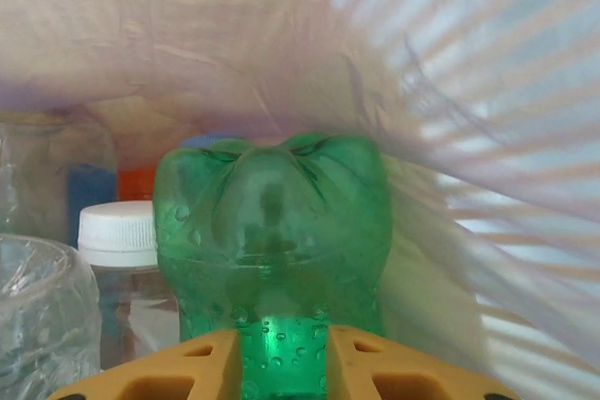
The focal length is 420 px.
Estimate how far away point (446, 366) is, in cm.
7.2
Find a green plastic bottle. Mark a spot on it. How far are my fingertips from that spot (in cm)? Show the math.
Where the fingertips would meet: at (282, 348), depth: about 9.4 cm
Green plastic bottle: at (275, 233), depth: about 9.6 cm
Forward = object depth - fingertip depth = 9.6 - 9.4 = 0.2 cm
Right of the fingertips: about -0.2 cm
Down from the fingertips: about -2.6 cm
Total distance = sqrt(forward^2 + right^2 + down^2) = sqrt(0.2^2 + (-0.2)^2 + (-2.6)^2) = 2.6 cm
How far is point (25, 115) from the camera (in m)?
0.153
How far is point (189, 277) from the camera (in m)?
0.102
